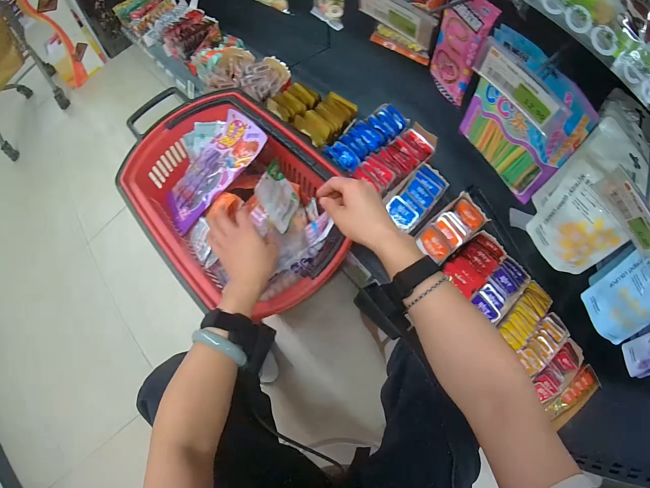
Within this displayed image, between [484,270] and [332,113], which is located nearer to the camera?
[484,270]

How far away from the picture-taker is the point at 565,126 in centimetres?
30.0

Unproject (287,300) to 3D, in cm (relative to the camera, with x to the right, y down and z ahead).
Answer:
(-5.7, 8.7, 47.3)

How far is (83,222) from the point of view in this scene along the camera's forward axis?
35.45 inches

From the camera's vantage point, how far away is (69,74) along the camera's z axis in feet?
3.25

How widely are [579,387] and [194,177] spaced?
0.96 metres

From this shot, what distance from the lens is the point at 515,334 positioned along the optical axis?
50.0 cm

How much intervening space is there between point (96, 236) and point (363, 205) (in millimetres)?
985

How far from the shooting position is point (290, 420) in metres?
0.66

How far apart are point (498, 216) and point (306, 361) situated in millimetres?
602

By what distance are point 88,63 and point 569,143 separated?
1.78 metres

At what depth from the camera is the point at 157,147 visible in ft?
1.90

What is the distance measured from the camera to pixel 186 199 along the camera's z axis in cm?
60.9

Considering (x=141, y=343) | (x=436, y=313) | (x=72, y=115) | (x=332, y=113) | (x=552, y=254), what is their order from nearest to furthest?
(x=436, y=313) → (x=552, y=254) → (x=332, y=113) → (x=141, y=343) → (x=72, y=115)

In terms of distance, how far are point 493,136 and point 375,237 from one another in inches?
11.00

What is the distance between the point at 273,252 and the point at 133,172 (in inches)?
14.92

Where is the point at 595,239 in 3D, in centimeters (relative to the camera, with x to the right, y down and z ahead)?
(36.2, -0.8, 30.1)

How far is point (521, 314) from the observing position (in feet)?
1.67

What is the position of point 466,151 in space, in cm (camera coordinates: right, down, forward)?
(35.4, -23.0, 69.7)

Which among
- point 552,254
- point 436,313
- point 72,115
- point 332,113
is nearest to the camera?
point 436,313

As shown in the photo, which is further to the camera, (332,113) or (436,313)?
(332,113)

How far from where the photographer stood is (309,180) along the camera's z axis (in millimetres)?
594
